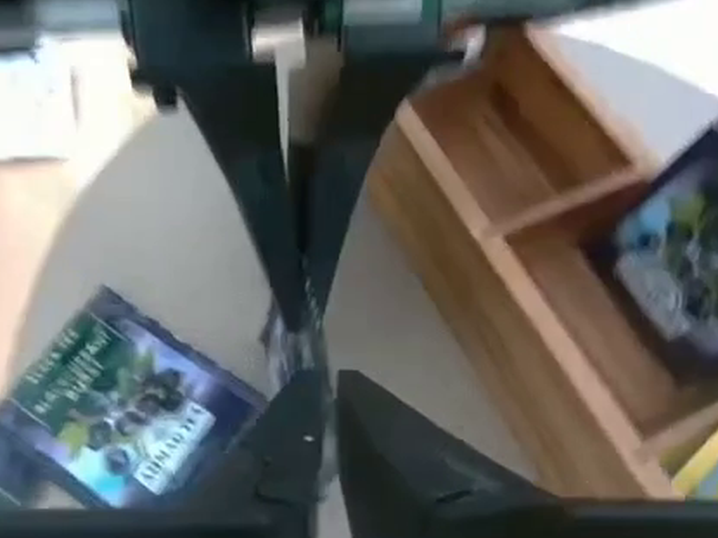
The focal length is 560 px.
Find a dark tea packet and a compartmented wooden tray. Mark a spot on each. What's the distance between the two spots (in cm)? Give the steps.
Dark tea packet: pixel (123, 412), depth ≈ 19.9 cm
Compartmented wooden tray: pixel (509, 173), depth ≈ 24.2 cm
Difference in the image plane ≈ 18.1 cm
Depth difference = 24.2 − 19.9 = 4.3 cm
Distance = √(difference in the image plane² + depth difference²) = √(18.1² + 4.3²) = 18.6 cm
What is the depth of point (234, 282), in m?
0.22
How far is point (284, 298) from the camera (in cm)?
15.0
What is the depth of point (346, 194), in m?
0.14
